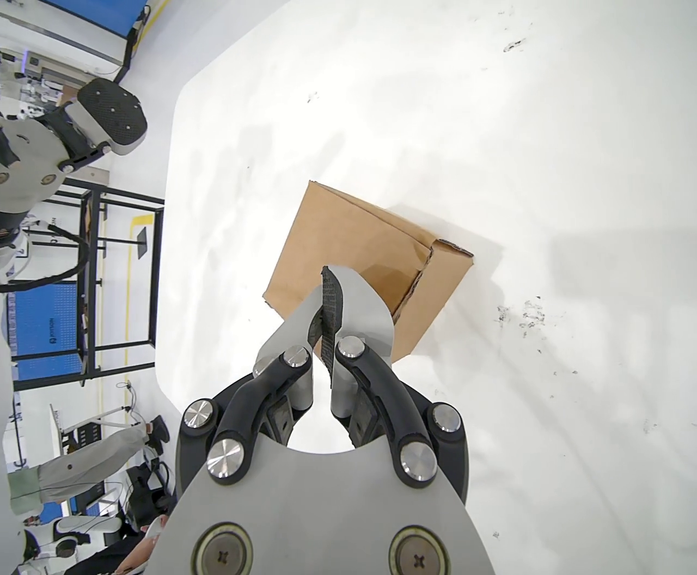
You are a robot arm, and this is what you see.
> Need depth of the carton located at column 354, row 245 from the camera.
Approximately 127 mm.
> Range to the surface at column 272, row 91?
I'd say 301 mm.
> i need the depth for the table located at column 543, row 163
Around 139 mm.
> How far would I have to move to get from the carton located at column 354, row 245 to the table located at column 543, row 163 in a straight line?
Just about 123 mm.
